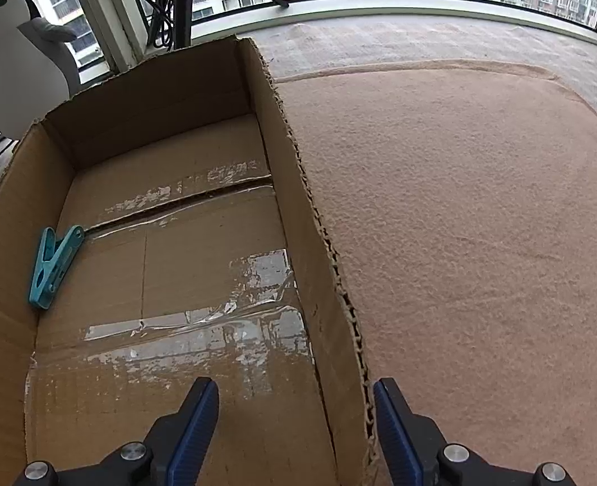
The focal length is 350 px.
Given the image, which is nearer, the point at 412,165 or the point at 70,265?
the point at 70,265

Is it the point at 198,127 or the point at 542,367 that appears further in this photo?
the point at 198,127

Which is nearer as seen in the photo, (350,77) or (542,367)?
(542,367)

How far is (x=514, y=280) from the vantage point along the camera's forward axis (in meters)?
0.186

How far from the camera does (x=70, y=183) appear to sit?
9.53 inches

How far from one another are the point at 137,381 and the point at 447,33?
576 mm

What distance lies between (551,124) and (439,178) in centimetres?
18.5

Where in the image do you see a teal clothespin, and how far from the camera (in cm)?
(55,266), 19.2 cm

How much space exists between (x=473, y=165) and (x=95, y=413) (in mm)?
305

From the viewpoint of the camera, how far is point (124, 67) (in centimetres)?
34.8

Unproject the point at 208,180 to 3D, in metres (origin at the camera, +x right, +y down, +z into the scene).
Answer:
(-0.060, -0.042, 0.226)

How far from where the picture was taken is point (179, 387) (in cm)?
14.8

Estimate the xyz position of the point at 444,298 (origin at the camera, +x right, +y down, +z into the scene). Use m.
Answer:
(0.084, 0.030, 0.185)

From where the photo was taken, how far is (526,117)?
0.286 metres

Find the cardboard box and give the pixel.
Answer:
(309, 221)

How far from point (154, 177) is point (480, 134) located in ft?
0.891

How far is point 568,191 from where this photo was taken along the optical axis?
224mm

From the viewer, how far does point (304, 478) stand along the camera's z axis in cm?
12.9

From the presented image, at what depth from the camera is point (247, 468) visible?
133 millimetres
